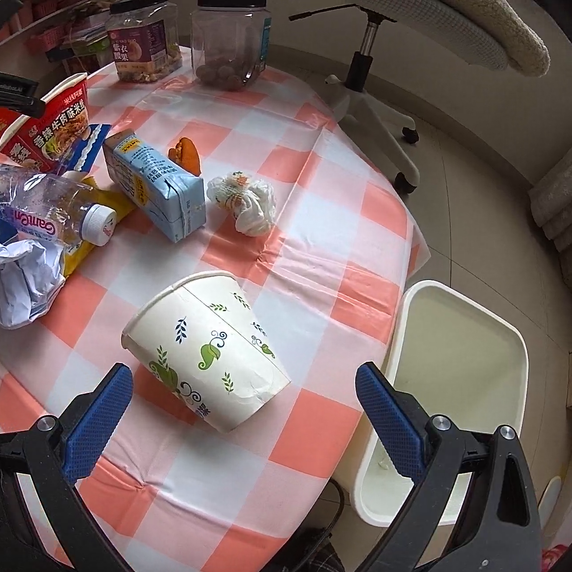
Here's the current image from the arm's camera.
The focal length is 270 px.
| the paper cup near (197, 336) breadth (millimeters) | 80 |
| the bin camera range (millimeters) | 270 |
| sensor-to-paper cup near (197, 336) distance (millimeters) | 139 |
